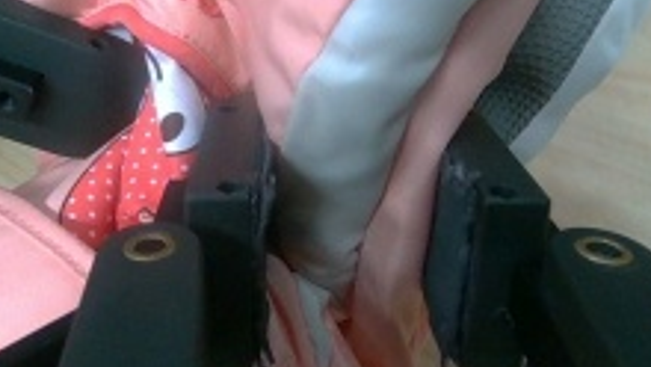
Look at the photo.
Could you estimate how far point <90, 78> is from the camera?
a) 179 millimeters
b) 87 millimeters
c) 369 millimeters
b
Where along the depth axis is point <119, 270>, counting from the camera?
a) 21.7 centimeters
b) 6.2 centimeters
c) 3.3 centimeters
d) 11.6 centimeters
b
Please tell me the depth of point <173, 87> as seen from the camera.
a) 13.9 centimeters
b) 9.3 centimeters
b
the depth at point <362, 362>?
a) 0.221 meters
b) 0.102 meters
b
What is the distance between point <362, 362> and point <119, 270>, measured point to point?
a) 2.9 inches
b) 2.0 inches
b
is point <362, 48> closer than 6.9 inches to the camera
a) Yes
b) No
a
